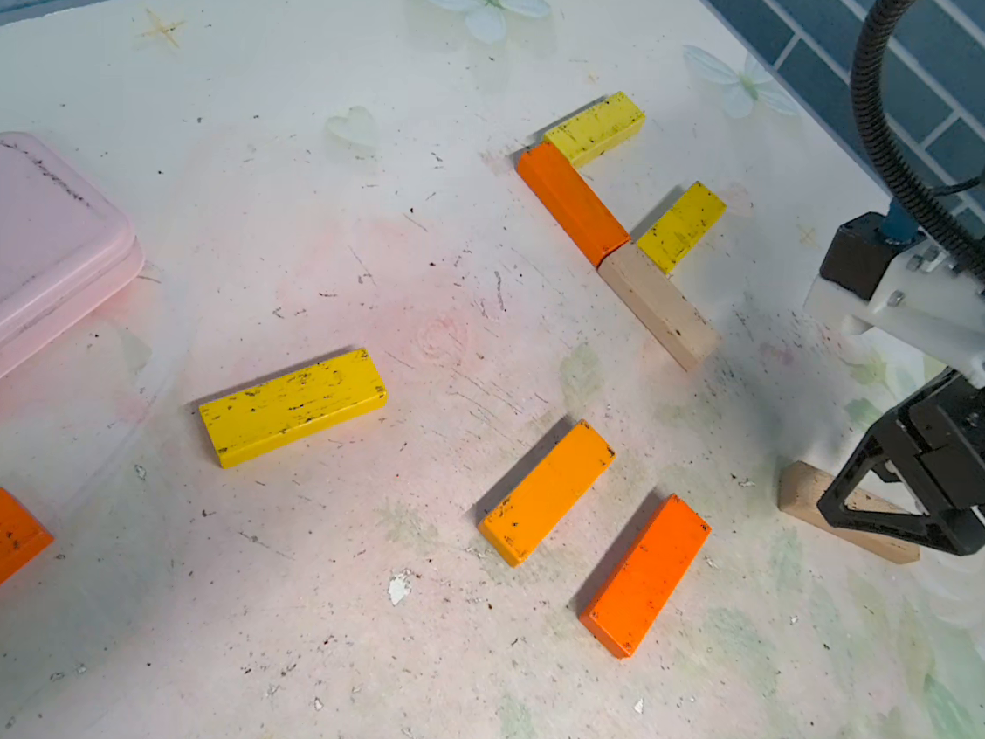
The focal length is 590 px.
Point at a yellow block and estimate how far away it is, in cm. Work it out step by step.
Location: (267, 416)
Opposite edges: (210, 438), (377, 372)
Size in pixels = √((377 − 210)² + (438 − 372)²) = 180 px
Real size ≈ 8.7 cm
Distance = focal length × real size / size in pixels = 590 × 8.7 / 180 = 28.5 cm
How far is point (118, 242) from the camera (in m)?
0.290
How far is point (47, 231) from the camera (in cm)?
28.0
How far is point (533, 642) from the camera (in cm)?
29.8
